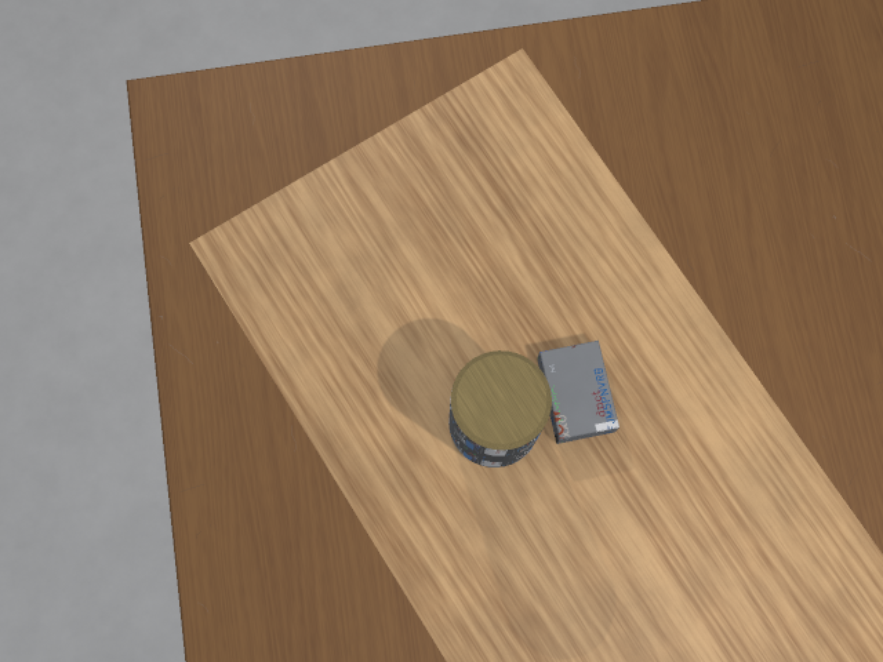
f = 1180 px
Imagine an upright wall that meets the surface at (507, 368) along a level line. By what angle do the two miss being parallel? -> 90°
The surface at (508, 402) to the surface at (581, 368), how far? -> 11.4 cm
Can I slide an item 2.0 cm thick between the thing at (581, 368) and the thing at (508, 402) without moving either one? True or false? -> False
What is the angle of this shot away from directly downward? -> 14°
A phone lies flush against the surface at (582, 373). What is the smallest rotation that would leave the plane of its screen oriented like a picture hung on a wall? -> 90°
